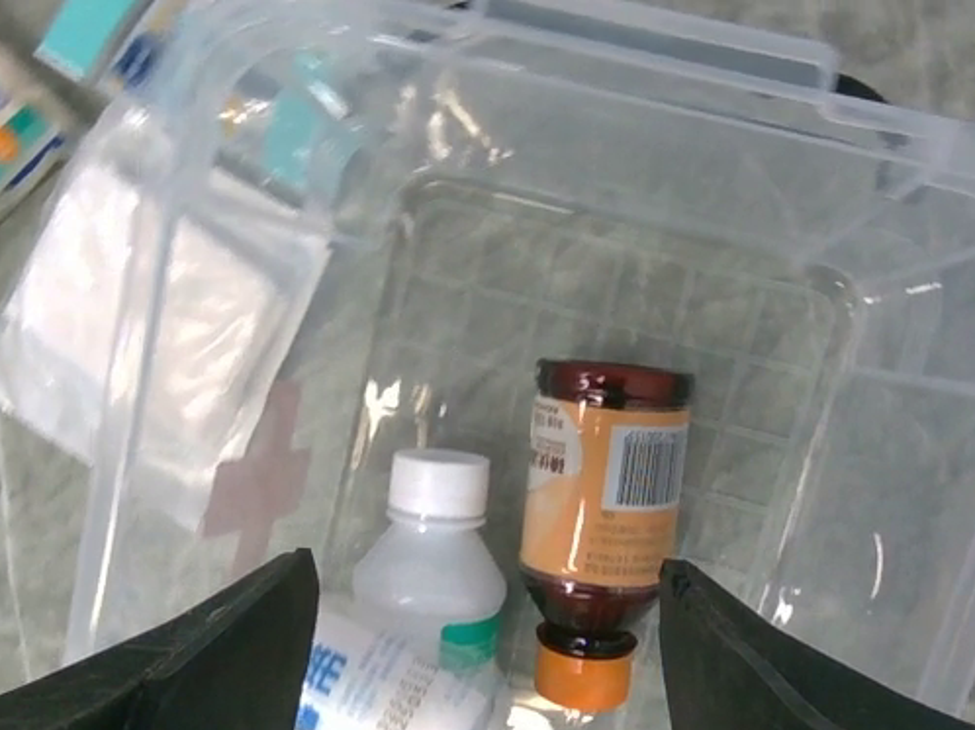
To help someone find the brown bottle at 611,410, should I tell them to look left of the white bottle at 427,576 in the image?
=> no
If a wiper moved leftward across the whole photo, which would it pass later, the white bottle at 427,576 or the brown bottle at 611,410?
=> the white bottle
